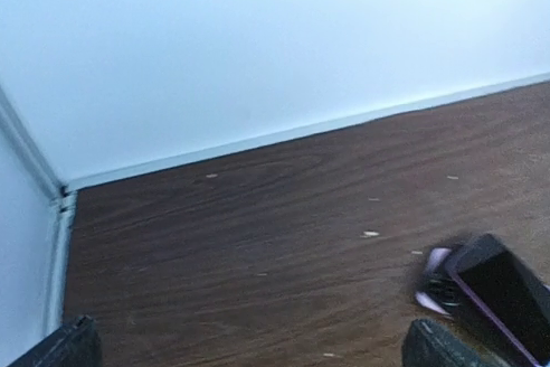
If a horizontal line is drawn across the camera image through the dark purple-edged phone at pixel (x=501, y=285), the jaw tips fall below it.
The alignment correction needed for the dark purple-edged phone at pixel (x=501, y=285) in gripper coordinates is 23.7 centimeters right and 15.0 centimeters down.
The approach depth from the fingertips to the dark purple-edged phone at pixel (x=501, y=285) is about 14.8 centimeters.
